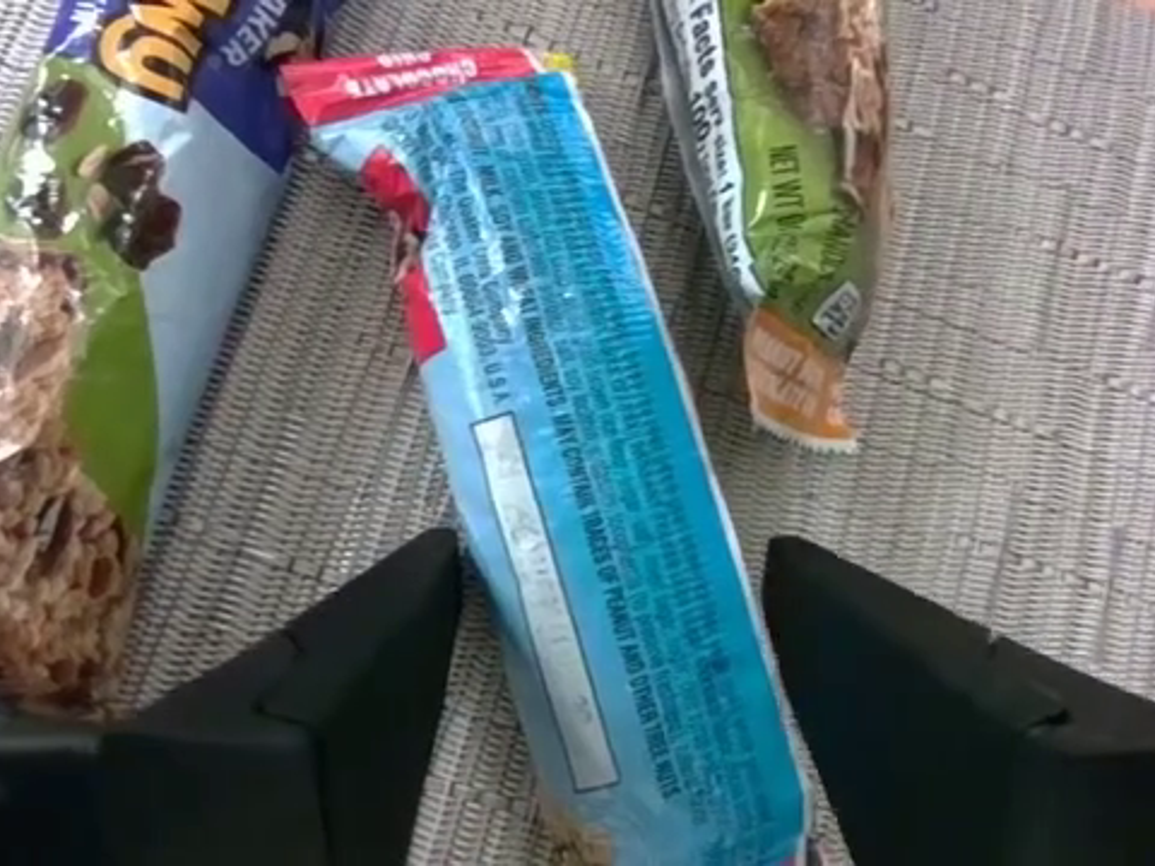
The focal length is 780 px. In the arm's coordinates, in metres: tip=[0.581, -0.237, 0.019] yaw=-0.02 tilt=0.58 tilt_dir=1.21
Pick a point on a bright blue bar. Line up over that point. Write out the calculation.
Bright blue bar: pixel (573, 458)
Spot straight below the gripper: (626, 575)
Error right in the picture ≈ -0.011 m
Error up in the picture ≈ 0.013 m
Picture right, in the arm's axes = (cos(yaw), sin(yaw)) = (cos(-0.02), sin(-0.02)) = (1.000, -0.020)
Picture up, in the arm's axes = (-sin(yaw), cos(yaw)) = (0.020, 1.000)
Move = error right · picture right + error up · picture up = -0.011 · (1.000, -0.020) + 0.013 · (0.020, 1.000) = (-0.011, 0.013) m
Goal = tip + move = (0.581, -0.237) + (-0.011, 0.013) = (0.570, -0.224) m
Length of the move = √((-0.011)² + 0.013²) = 0.017 m
Already lined up (within 0.02 m)? 0.017 < 0.02, so yes
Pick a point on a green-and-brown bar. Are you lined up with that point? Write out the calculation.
Green-and-brown bar: pixel (10, 458)
Spot straight below the gripper: (626, 575)
Error right in the picture ≈ -0.074 m
Error up in the picture ≈ 0.012 m
Picture right, in the arm's axes = (cos(yaw), sin(yaw)) = (cos(-0.02), sin(-0.02)) = (1.000, -0.020)
Picture up, in the arm's axes = (-sin(yaw), cos(yaw)) = (0.020, 1.000)
Move = error right · picture right + error up · picture up = -0.074 · (1.000, -0.020) + 0.012 · (0.020, 1.000) = (-0.074, 0.013) m
Goal = tip + move = (0.581, -0.237) + (-0.074, 0.013) = (0.507, -0.224) m
Length of the move = √((-0.074)² + 0.013²) = 0.075 m
Lined up (within 0.02 m)? 0.075 ≥ 0.02, so no
